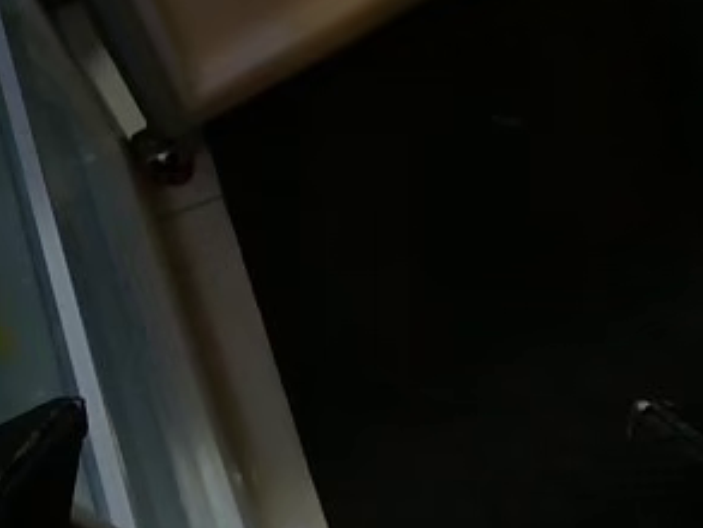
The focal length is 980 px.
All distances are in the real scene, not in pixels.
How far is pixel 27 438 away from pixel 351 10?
2.720ft

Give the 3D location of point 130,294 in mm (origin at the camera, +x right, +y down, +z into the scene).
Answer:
(-155, 22, 682)

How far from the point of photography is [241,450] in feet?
2.457

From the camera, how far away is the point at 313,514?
71.8 centimetres

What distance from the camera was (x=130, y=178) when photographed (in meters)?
0.832

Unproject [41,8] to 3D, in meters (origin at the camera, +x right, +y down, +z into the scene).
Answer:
(-0.227, -0.187, 0.720)

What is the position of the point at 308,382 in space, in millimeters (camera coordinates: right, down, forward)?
(-34, 95, 772)

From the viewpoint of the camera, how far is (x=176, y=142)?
0.864 m

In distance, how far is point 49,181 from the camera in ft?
1.915

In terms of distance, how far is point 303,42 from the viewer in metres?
0.880

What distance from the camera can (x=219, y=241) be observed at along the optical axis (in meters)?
0.840

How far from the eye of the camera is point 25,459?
0.090 meters

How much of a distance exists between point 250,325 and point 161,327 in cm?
9.5

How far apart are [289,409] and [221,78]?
11.91 inches

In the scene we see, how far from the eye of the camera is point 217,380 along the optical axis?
77.8 centimetres
